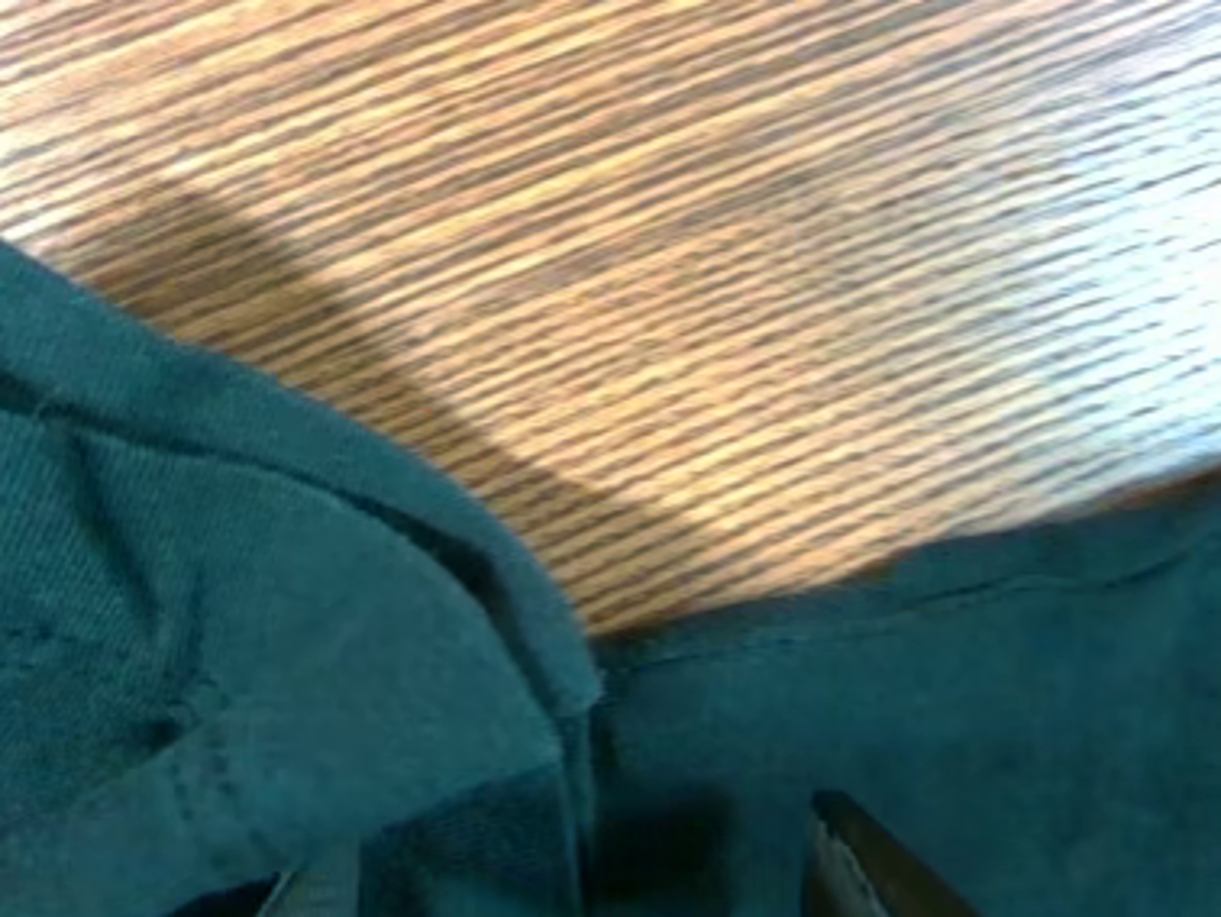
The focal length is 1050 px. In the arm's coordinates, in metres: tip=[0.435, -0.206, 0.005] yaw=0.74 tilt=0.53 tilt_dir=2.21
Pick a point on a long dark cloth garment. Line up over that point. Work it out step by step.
Long dark cloth garment: pixel (146, 647)
Going straight down, the gripper lands at: (576, 831)
Gap right in the image ~ -0.038 m
Gap up in the image ~ 0.017 m
Image right, in the arm's axes = (cos(yaw), sin(yaw)) = (cos(0.74), sin(0.74)) = (0.738, 0.674)
Image up, in the arm's axes = (-sin(yaw), cos(yaw)) = (-0.674, 0.738)
Move = gap right * image right + gap up * image up = -0.038 * (0.738, 0.674) + 0.017 * (-0.674, 0.738) = (-0.040, -0.013) m
Target = tip + move = (0.435, -0.206) + (-0.040, -0.013) = (0.395, -0.219) m
Length of the move = sqrt((-0.040)**2 + (-0.013)**2) = 0.042 m
Lined up already (within 0.02 m)? 0.042 >= 0.02, so no
